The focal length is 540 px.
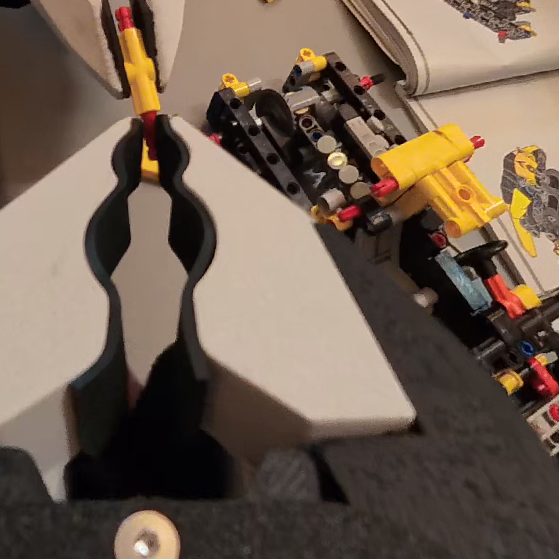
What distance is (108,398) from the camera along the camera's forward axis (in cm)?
7.5

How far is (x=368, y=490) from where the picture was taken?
6.7 cm

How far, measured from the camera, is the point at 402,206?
0.222 metres

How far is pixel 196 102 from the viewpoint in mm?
264

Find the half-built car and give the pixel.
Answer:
(438, 236)

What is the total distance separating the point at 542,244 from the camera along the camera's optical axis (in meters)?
0.303

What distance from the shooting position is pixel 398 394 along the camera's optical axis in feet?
0.250

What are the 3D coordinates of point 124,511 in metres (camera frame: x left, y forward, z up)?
(0.016, 0.055, -0.022)

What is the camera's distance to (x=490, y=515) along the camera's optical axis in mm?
67

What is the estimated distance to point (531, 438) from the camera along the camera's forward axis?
75mm
